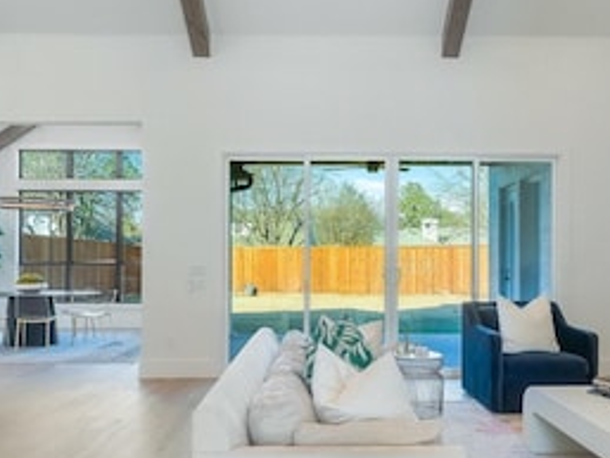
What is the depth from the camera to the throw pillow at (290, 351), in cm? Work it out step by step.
Edges: (295, 329), (289, 372)
Actual span across the line of sight ≈ 22.3 cm
Span in the image = sqrt((295 - 289)^2 + (372 - 329)^2) = 43 px
Focal length ≈ 680 px
Distance from the camera = focal length * actual span / span in the image = 680 * 22.3 / 43 = 352.7 cm
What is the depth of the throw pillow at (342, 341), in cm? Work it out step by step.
Edges: (311, 352), (373, 352)
Actual span across the line of sight ≈ 34.8 cm
Span in the image = 373 - 311 = 62 px
Distance from the camera = focal length * actual span / span in the image = 680 * 34.8 / 62 = 381.7 cm
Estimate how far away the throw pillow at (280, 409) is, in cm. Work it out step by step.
Edges: (282, 371), (282, 446)
Actual span across the line of sight ≈ 27.1 cm
Span in the image = 446 - 371 = 75 px
Distance from the camera = focal length * actual span / span in the image = 680 * 27.1 / 75 = 245.7 cm
